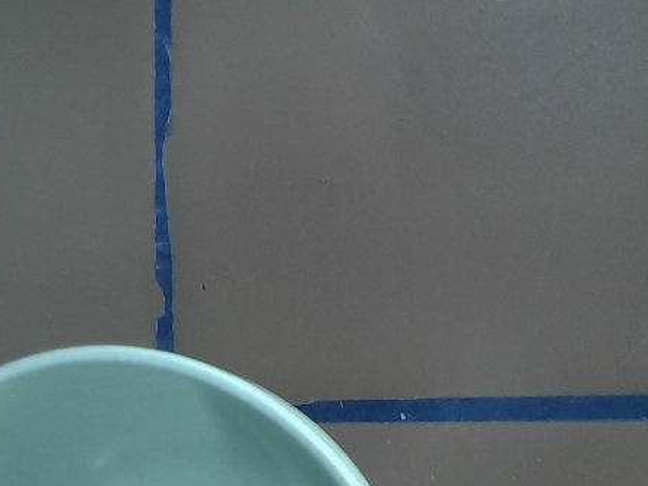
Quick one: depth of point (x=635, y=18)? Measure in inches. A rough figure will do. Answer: 10 inches
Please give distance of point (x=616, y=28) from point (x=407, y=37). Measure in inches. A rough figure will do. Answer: 3 inches
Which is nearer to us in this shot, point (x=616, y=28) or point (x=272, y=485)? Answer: point (x=272, y=485)
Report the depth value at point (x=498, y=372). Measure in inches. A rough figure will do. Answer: 10 inches
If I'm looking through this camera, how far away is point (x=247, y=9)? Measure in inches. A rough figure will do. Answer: 13 inches
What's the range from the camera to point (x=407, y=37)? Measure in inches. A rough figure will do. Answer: 12 inches
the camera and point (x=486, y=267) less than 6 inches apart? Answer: no
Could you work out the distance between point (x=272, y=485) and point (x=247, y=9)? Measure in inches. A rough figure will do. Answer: 9 inches
